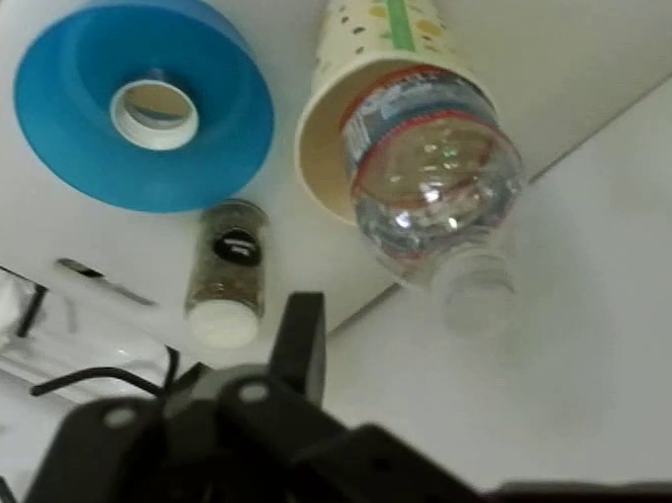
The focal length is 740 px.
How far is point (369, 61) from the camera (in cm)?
26.4
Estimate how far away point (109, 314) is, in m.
0.522
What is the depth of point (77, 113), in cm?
38.7
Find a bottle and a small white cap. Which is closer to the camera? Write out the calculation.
Bottle: at (432, 158), depth ≈ 23.7 cm
Small white cap: at (220, 319), depth ≈ 39.9 cm
Depths: 23.7 < 39.9
Closer to the camera: bottle
